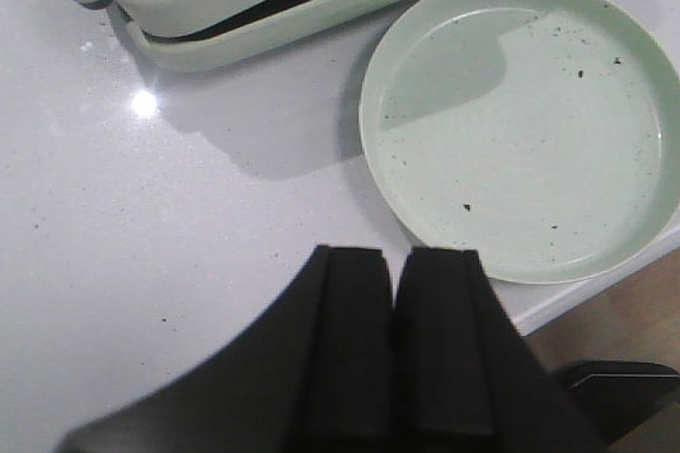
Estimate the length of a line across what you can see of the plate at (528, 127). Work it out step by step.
True size: about 18.7 cm
Edge pixels: (375, 50), (677, 204)
Apparent size = sqrt((677 - 375)^2 + (204 - 50)^2) = 339 px
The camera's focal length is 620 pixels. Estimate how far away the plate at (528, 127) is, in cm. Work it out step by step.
Depth = focal length * true size / apparent size = 620 * 18.7 / 339 = 34.2 cm
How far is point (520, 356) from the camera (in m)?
0.084
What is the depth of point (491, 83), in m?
0.377
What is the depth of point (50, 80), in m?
0.366
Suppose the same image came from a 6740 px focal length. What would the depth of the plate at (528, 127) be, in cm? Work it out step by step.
Depth = focal length * true size / apparent size = 6740 * 18.7 / 339 = 371.8 cm
